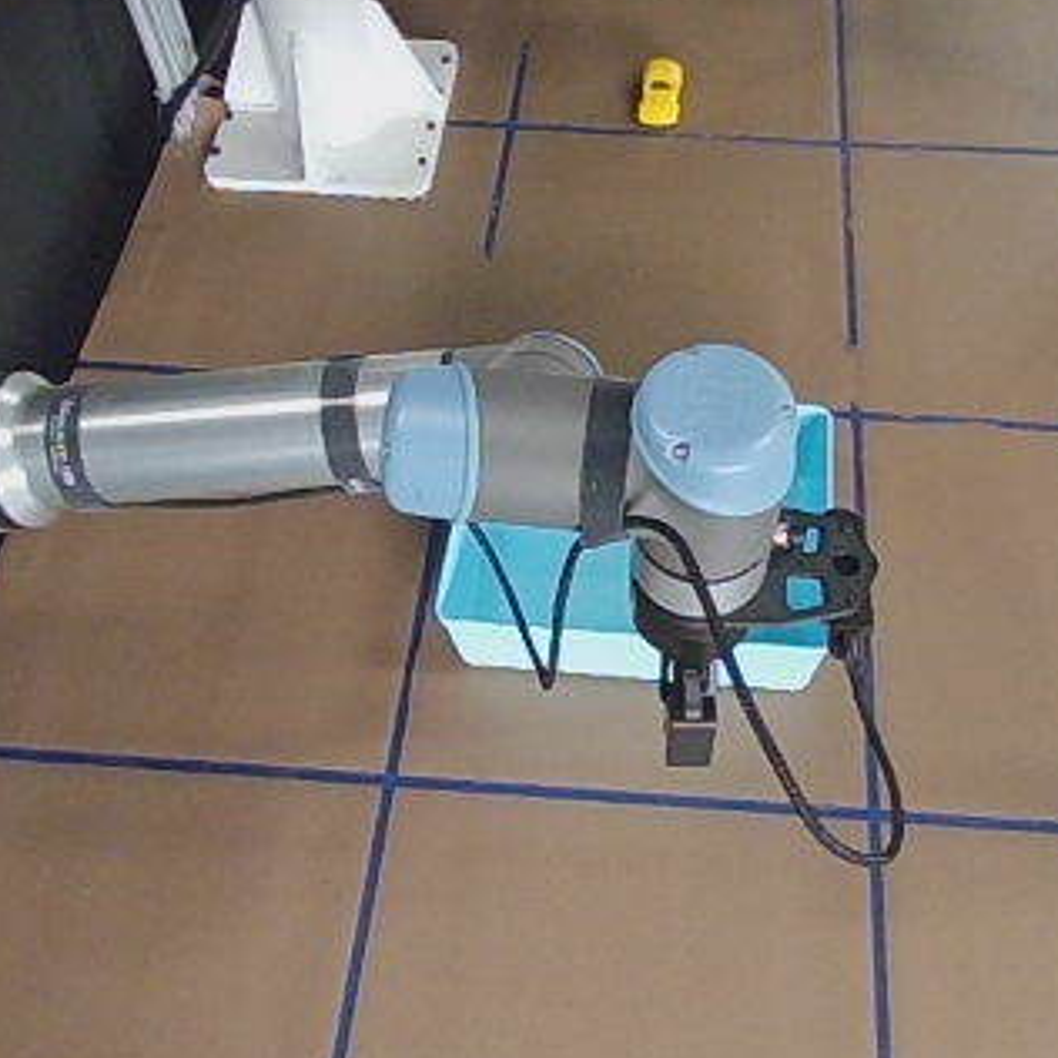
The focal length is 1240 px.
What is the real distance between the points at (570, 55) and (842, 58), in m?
0.342
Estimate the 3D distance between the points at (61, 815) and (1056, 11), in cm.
147.6
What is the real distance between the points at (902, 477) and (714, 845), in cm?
40.4
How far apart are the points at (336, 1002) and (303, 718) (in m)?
0.232
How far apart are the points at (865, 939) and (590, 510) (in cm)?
55.3
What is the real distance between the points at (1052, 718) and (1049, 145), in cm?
72.5
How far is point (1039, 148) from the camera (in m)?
1.459
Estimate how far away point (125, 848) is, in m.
0.992
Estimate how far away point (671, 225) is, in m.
1.388
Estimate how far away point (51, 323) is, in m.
1.422
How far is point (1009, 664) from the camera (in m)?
1.085
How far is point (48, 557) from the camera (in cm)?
114.5
